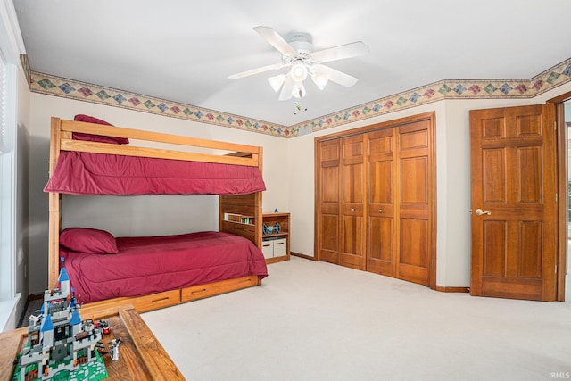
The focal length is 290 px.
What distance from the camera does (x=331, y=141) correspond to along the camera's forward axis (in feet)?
15.4

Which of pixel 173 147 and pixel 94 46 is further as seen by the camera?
pixel 173 147

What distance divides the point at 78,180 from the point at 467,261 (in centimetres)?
400

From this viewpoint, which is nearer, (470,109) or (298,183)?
(470,109)

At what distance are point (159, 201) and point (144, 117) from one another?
1.14 m

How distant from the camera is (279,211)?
17.4 ft

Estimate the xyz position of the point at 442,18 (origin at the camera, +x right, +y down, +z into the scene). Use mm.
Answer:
(1188, -1299, 2154)

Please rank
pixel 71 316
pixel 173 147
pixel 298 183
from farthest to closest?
pixel 298 183 > pixel 173 147 > pixel 71 316

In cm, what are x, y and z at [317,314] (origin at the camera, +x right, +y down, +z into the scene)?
(29, 114, 264)

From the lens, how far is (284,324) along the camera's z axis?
95.7 inches

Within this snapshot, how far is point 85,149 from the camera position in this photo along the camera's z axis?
243 cm

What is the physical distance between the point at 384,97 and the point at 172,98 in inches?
114

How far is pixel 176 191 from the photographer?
2.82 meters

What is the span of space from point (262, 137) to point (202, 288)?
9.60 ft

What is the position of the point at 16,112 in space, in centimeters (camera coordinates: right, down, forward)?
(-210, -61, 223)

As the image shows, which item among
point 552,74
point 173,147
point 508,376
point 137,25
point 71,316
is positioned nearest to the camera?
point 71,316

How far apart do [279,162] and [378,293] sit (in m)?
2.94

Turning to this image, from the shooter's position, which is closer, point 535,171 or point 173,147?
point 535,171

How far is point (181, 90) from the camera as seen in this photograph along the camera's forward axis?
12.0 feet

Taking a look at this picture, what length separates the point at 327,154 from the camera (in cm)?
475

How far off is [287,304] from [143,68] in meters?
2.88

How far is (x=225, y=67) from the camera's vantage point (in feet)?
9.82

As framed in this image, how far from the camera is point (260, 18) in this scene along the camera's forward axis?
85.2 inches
